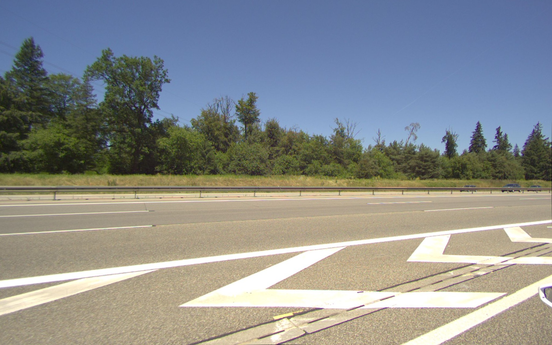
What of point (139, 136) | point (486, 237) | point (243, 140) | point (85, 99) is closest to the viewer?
point (486, 237)

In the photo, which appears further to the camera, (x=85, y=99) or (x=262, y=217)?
(x=85, y=99)

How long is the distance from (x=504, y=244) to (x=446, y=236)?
1.14 meters

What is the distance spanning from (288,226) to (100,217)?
6.32 m

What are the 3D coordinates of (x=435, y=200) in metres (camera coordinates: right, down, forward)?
(9.66, 1.51, 17.41)

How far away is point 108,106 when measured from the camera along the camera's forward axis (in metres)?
60.3

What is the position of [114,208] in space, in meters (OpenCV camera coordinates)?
(-6.91, 1.37, 11.97)

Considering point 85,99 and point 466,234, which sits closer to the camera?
point 466,234

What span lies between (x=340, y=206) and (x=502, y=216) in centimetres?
604

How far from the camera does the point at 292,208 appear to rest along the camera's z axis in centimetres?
1247

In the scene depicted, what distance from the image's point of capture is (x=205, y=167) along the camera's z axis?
6415 cm

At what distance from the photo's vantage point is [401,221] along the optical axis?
9.23 metres

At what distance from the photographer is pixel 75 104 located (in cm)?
5211

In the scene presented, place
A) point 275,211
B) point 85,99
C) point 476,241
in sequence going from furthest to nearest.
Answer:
point 85,99 > point 275,211 > point 476,241

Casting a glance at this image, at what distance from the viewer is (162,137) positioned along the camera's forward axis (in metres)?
59.8

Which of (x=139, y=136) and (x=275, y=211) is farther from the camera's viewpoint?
(x=139, y=136)

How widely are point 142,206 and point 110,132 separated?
53876 millimetres

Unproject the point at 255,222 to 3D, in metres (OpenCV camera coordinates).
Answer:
(-0.70, 1.42, 8.81)

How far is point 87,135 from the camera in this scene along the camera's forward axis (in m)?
53.7

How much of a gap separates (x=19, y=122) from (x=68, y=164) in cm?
1057

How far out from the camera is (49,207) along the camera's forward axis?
1179cm

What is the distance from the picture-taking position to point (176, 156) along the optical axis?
62474 mm

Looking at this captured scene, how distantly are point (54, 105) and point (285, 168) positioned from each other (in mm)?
52913
